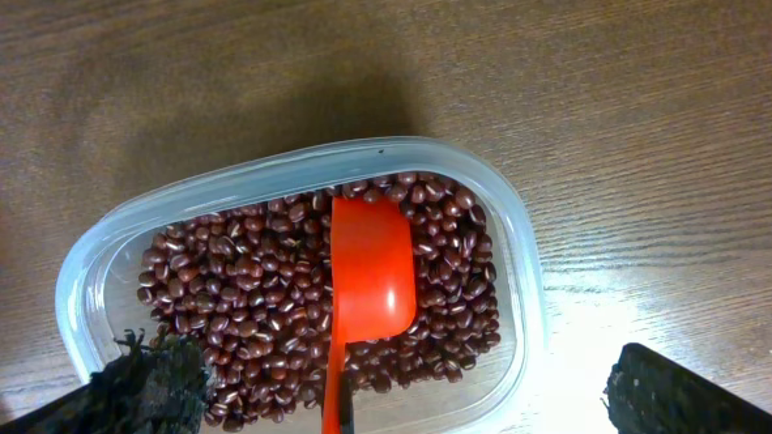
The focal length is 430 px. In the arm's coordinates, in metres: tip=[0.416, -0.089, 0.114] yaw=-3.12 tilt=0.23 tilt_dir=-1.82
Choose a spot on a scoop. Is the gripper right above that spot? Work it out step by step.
Scoop: pixel (372, 272)
Spot straight below the gripper: (404, 270)
Error right in the image: about -0.011 m
Error up in the image: about 0.001 m
Image right, in the arm's axes = (cos(yaw), sin(yaw)) = (cos(-3.12), sin(-3.12)) = (-1.000, -0.022)
Image up, in the arm's axes = (-sin(yaw), cos(yaw)) = (0.022, -1.000)
Move = error right * image right + error up * image up = -0.011 * (-1.000, -0.022) + 0.001 * (0.022, -1.000) = (0.011, -0.001) m
Goal = tip + move = (0.416, -0.089) + (0.011, -0.001) = (0.427, -0.090) m
Distance to move = sqrt(0.011^2 + (-0.001)^2) = 0.011 m
Lined up (within 0.02 m)? 0.011 < 0.02, so yes
